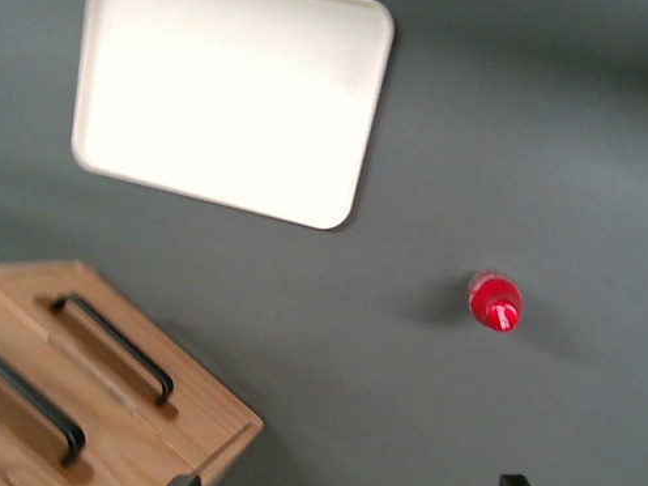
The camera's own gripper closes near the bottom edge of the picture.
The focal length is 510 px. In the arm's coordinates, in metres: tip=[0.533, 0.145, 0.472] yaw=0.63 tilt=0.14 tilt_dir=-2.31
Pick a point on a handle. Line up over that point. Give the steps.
Handle: at (73, 434)
Going straight down, the gripper lands at: (424, 292)
Offset right in the image ≈ -0.277 m
Offset up in the image ≈ -0.084 m
Image right, in the arm's axes = (cos(yaw), sin(yaw)) = (cos(0.63), sin(0.63)) = (0.808, 0.589)
Image up, in the arm's axes = (-sin(yaw), cos(yaw)) = (-0.589, 0.808)
Move = offset right × image right + offset up × image up = -0.277 × (0.808, 0.589) + (-0.084) × (-0.589, 0.808) = (-0.174, -0.231) m
Goal = tip + move = (0.533, 0.145) + (-0.174, -0.231) = (0.359, -0.086) m
Distance to move = √((-0.174)² + (-0.231)²) = 0.289 m
Lined up to begin with (within 0.02 m)? 0.289 ≥ 0.02, so no
